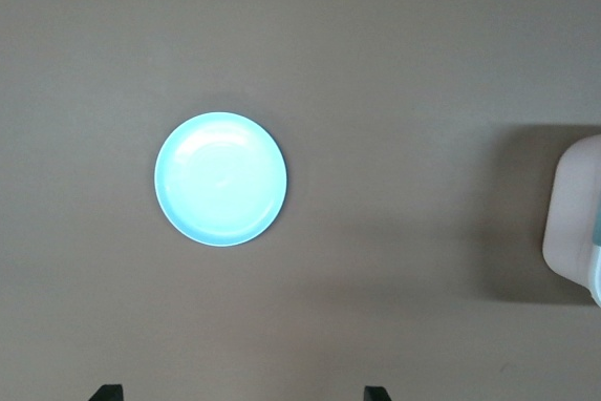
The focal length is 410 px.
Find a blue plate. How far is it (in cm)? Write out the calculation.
Location: (221, 180)
Edges: (220, 112), (220, 246)
Size in the image = 246 - 112 = 134 px
True size ≈ 18.6 cm
Depth = focal length * true size / size in the image = 410 * 18.6 / 134 = 56.9 cm
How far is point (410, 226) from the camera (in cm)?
59.3
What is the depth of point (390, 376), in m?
0.643
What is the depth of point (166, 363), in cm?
65.1
